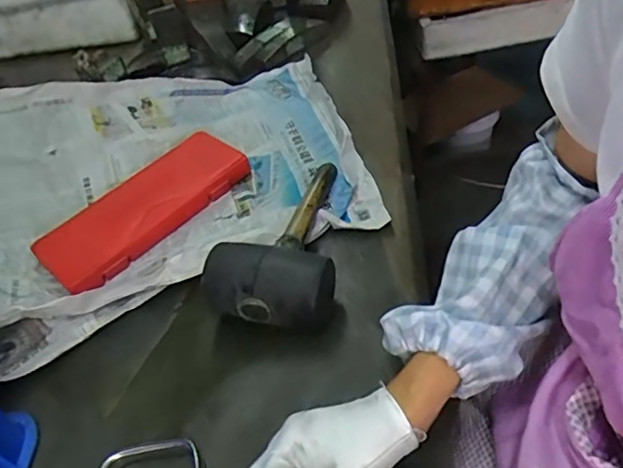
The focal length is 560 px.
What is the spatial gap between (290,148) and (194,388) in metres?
0.35

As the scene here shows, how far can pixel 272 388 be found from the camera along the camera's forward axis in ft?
1.62

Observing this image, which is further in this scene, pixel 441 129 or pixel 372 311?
pixel 441 129

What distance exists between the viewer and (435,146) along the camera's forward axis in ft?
5.72

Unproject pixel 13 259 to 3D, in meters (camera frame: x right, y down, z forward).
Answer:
(-0.335, 0.028, 0.628)

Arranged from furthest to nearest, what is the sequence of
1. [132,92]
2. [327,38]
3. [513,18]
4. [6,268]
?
1. [513,18]
2. [327,38]
3. [132,92]
4. [6,268]

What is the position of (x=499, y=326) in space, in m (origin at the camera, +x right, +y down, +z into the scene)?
(0.133, 0.066, 0.397)

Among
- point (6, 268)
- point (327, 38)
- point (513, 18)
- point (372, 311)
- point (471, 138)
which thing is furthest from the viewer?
point (471, 138)

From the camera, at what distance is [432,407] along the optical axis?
15.44 inches

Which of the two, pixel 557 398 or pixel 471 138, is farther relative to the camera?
pixel 471 138

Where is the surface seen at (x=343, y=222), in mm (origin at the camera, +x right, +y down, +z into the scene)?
(35, -12, 611)

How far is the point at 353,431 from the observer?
1.223 ft

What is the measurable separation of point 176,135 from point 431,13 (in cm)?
78.8

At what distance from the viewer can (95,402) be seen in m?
0.52

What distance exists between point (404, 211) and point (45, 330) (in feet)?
1.32

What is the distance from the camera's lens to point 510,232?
0.41m

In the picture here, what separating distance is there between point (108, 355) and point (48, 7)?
0.68m

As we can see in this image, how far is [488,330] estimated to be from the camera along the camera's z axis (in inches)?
14.92

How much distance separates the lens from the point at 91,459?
0.48 m

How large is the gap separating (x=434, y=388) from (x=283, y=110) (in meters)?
0.49

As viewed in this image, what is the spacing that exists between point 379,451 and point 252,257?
0.21m

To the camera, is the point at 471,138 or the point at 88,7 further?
the point at 471,138

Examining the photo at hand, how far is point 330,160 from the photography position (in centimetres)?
68.5
